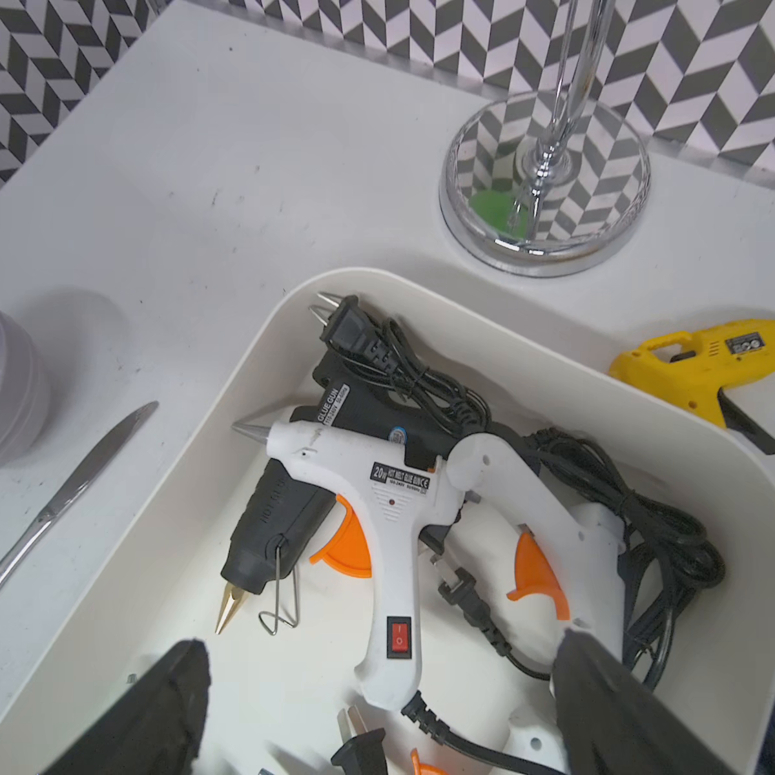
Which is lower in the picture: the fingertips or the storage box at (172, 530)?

In the picture, the fingertips appear lower than the storage box at (172, 530).

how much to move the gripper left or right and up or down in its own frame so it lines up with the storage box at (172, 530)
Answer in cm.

The gripper should go 9.6 centimetres left and 7.7 centimetres down.

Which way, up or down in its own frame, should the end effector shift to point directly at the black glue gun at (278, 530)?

Shift down.

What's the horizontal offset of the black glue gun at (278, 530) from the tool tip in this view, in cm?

Maybe 3.7 centimetres left.

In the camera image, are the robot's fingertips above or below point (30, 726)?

The robot's fingertips appear above point (30, 726) in the camera image.

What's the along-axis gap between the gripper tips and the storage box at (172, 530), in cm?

Still 11.8 centimetres.

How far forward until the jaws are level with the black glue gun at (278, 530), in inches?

4.5 inches in the pointing direction.

